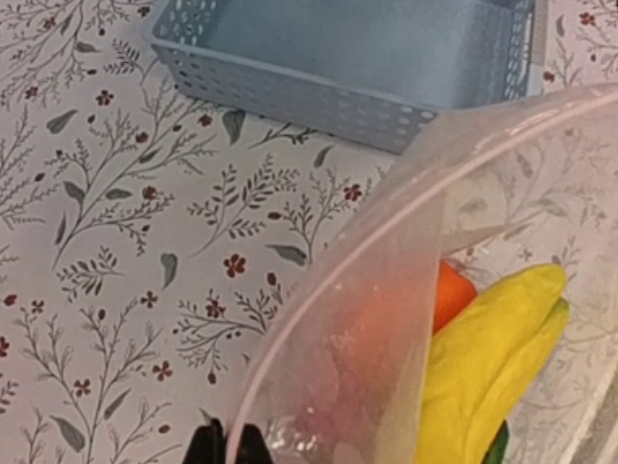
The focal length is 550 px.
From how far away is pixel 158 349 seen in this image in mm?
381

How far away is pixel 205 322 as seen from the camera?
0.389m

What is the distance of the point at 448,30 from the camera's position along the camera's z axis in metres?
0.475

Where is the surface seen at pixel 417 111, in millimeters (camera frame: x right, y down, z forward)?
(73, -78, 355)

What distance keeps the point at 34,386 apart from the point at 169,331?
114mm

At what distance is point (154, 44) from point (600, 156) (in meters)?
0.372

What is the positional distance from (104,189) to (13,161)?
0.100m

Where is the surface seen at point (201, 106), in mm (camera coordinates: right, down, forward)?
(-90, -106, 454)

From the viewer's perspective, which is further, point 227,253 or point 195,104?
point 195,104

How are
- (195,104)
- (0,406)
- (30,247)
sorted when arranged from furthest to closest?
1. (195,104)
2. (30,247)
3. (0,406)

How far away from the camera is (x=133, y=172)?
0.433 meters

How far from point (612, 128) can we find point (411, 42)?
19.6cm

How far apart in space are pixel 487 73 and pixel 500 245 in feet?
0.515

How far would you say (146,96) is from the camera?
18.11 inches

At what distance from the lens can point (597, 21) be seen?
0.481 meters

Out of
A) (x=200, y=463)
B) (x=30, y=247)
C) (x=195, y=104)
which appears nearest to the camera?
(x=200, y=463)

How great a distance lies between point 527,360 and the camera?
0.241 meters

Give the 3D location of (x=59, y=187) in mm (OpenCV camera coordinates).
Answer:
(-208, -35, 429)

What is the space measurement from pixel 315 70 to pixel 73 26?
0.834ft

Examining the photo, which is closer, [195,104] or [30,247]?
[30,247]

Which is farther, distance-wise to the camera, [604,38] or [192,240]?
[604,38]

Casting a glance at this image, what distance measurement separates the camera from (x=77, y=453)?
35.4cm

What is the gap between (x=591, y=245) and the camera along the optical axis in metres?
0.401
